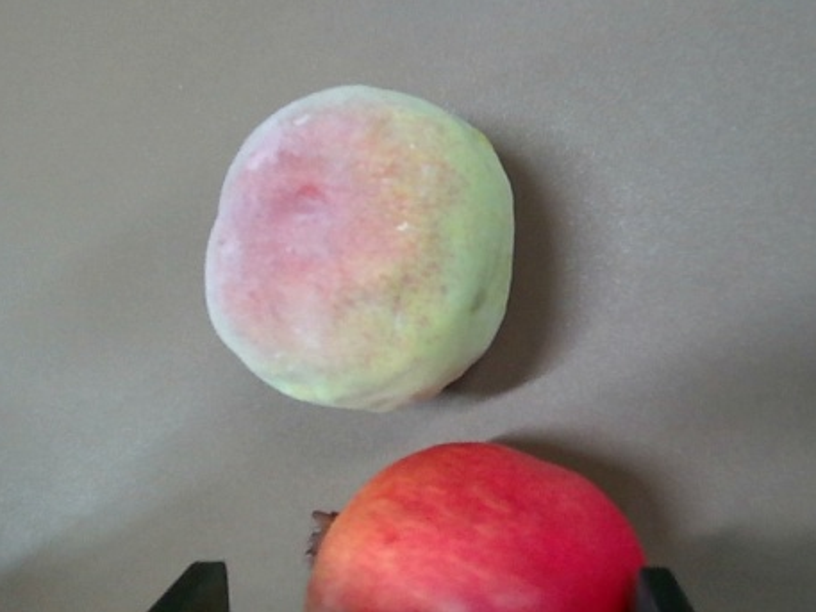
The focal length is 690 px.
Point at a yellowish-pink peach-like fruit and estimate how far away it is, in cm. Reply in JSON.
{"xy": [358, 261], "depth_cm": 13.9}
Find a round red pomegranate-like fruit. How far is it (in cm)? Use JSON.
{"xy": [475, 570], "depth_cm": 13.1}
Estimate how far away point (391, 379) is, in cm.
15.1
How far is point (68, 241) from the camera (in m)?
0.25
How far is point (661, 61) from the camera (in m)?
0.18
